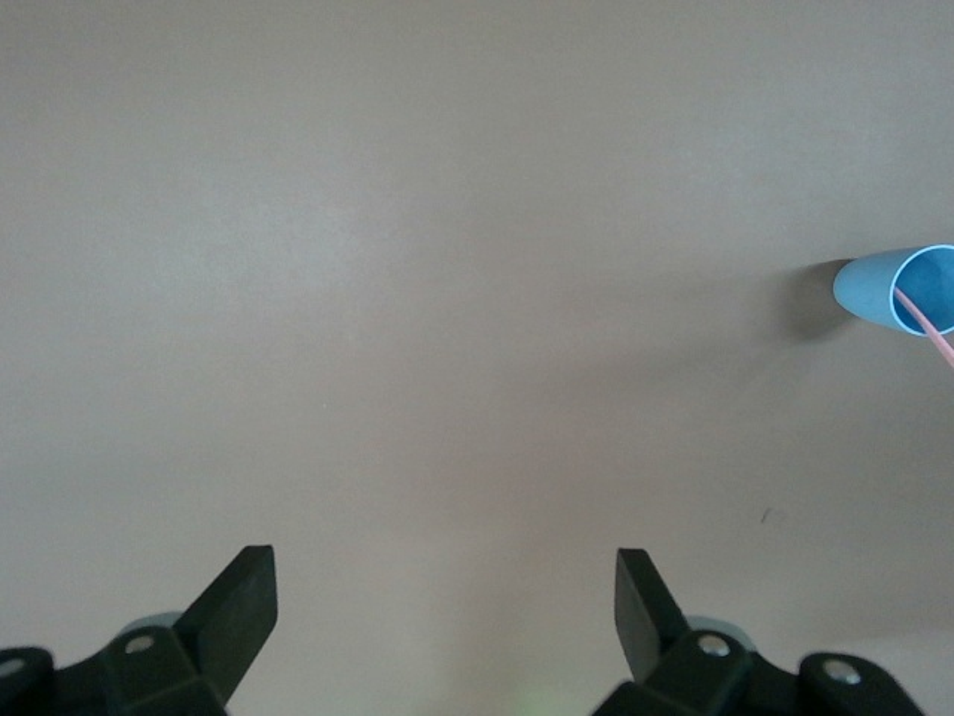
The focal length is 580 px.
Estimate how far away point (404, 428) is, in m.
0.622
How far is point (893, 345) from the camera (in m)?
0.602
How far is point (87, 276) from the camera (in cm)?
59.4
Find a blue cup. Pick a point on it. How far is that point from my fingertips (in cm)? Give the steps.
Where the fingertips would meet: at (445, 583), depth: about 16.4 cm
Blue cup: at (921, 272), depth: about 54.3 cm
Forward = object depth - fingertip depth = 54.3 - 16.4 = 37.9 cm
Right of the fingertips: about 42.8 cm
Down from the fingertips: about -15.0 cm
Straight-line distance = sqrt(forward^2 + right^2 + down^2) = sqrt(37.9^2 + 42.8^2 + (-15.0)^2) = 59.1 cm
